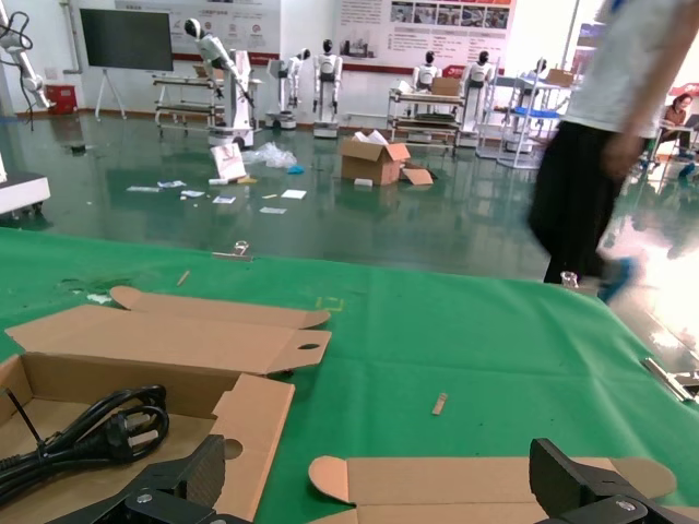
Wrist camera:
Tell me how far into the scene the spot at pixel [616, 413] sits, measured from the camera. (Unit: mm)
Approximately 453 millimetres.
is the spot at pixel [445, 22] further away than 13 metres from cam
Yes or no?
No.
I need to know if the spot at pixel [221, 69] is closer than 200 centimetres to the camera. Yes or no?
No.
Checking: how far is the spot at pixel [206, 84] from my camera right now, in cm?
Approximately 534.5 centimetres.
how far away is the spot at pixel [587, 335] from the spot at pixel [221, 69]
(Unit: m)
Approximately 5.334 metres.
